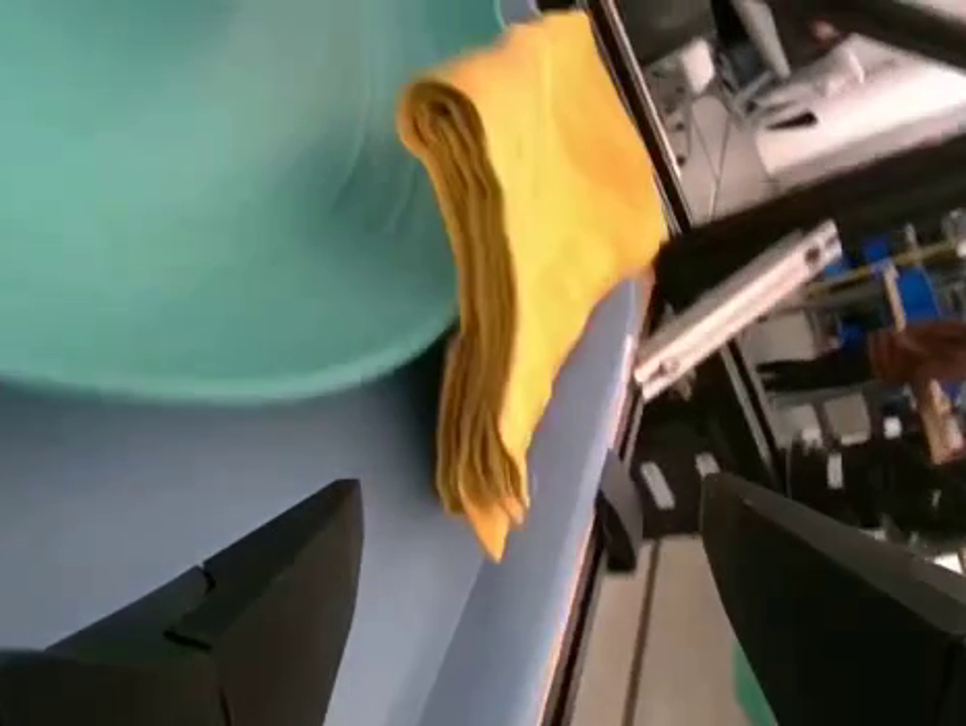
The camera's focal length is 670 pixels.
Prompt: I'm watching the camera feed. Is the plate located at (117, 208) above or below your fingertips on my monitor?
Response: above

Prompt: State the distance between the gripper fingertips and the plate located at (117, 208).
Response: about 0.094 meters

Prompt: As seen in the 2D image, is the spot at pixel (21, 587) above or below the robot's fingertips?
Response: below

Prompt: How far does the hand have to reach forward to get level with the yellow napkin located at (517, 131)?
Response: about 0.076 meters

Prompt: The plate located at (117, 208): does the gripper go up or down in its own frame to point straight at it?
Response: up

